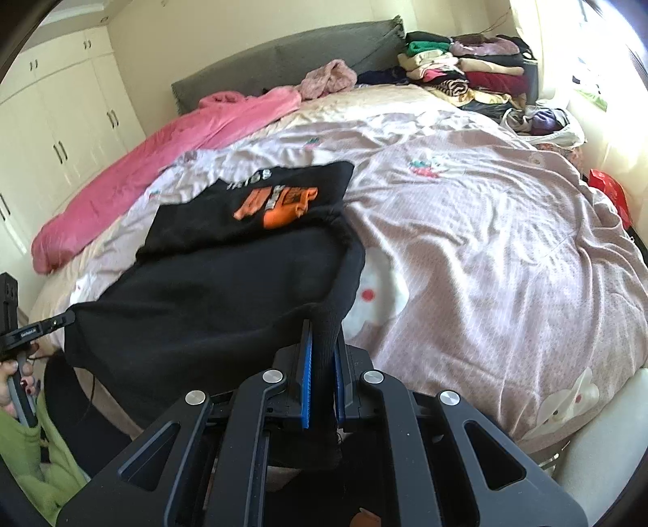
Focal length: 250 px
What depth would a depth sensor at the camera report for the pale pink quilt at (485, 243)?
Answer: roughly 22.0 cm
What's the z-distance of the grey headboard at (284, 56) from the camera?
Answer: roughly 151.0 cm
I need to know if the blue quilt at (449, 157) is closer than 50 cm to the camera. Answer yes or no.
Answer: no blue quilt in view
